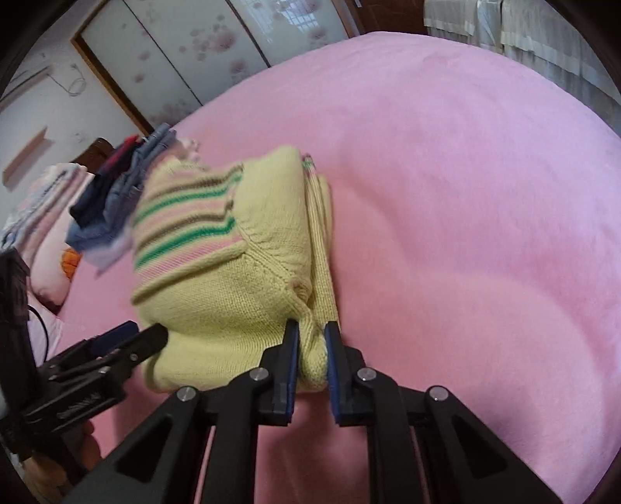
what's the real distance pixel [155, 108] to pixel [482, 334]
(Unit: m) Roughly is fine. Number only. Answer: 2.64
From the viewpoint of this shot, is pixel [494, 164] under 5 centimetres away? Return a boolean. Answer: false
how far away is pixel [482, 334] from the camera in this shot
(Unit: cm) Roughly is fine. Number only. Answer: 9
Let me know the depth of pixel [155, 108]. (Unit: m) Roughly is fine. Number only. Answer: 1.52
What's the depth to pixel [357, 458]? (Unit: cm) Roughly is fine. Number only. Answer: 8
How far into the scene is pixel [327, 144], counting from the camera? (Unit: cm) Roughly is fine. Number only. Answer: 22
